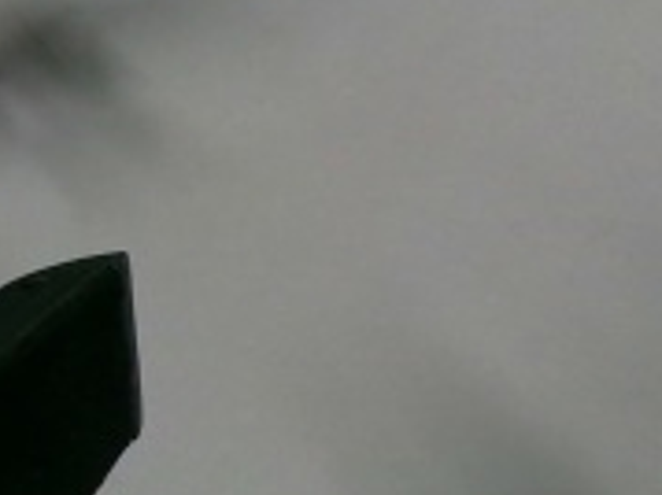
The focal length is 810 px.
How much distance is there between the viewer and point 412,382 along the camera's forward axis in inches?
8.22

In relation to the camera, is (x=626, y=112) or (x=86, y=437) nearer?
(x=86, y=437)

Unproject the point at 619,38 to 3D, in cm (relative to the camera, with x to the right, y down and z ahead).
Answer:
(9.5, -6.9, 25.2)

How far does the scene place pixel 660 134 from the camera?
0.222 m

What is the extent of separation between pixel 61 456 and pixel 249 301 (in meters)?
0.168

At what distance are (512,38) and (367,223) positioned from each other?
0.087m

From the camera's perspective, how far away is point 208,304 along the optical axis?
25.6cm

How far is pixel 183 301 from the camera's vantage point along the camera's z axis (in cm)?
26.1

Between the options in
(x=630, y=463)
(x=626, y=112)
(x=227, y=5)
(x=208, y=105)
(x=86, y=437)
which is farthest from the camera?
(x=227, y=5)

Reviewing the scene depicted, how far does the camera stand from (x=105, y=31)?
1.278ft

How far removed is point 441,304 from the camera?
220 millimetres

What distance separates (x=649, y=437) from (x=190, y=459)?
12.0cm

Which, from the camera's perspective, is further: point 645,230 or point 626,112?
point 626,112

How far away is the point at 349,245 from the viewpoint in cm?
24.7

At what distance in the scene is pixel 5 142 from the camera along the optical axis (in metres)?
0.362

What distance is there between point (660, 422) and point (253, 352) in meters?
0.115

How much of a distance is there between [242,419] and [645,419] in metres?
0.107

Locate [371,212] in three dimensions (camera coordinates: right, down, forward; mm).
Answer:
(13, -11, 251)

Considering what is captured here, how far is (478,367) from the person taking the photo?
203mm

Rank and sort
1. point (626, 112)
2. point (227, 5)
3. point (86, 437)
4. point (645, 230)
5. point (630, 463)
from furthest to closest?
point (227, 5)
point (626, 112)
point (645, 230)
point (630, 463)
point (86, 437)

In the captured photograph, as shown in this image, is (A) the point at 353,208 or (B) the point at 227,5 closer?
(A) the point at 353,208

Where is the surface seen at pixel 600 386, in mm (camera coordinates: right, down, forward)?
(65, 33, 186)

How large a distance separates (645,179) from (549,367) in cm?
6.3
